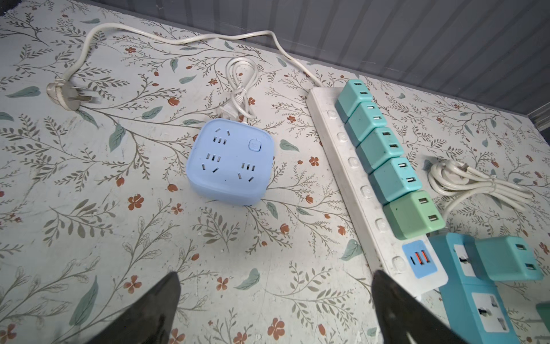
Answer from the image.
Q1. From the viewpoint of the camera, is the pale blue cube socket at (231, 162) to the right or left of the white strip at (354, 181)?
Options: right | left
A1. left

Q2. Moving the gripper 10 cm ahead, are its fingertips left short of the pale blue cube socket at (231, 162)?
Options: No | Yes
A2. Yes

